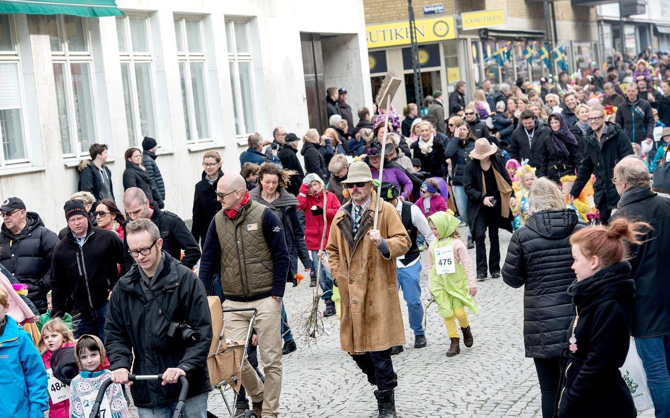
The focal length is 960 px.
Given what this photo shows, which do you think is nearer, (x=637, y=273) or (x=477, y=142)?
(x=637, y=273)

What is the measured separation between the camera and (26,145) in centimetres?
1570

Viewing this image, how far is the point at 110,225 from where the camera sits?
372 inches

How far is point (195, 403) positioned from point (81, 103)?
1241 cm

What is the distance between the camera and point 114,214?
945 cm

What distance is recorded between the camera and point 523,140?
16172mm

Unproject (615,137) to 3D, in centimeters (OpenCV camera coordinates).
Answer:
(363, -92, 1238)

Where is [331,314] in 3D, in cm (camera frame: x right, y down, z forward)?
(-4, 129, 1169)

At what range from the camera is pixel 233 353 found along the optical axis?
22.1 feet

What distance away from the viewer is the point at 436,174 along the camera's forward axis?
17328 millimetres

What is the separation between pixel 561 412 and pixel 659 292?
1.85 metres

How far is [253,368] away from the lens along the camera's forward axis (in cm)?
773

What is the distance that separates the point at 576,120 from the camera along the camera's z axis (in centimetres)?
1834

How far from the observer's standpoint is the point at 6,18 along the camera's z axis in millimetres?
15375

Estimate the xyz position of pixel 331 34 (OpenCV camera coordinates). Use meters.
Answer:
(-0.09, -4.90, 26.84)

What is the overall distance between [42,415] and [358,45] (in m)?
23.0

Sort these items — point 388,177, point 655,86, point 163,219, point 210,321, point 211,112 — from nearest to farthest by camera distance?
point 210,321, point 163,219, point 388,177, point 211,112, point 655,86

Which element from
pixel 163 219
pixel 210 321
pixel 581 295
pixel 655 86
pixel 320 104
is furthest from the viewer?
pixel 655 86

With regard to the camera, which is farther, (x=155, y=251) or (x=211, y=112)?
(x=211, y=112)

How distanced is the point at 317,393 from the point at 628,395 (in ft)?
13.2

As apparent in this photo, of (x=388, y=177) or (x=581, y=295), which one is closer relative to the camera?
(x=581, y=295)

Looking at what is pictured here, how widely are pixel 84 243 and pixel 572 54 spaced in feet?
144

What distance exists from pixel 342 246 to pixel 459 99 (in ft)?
64.3
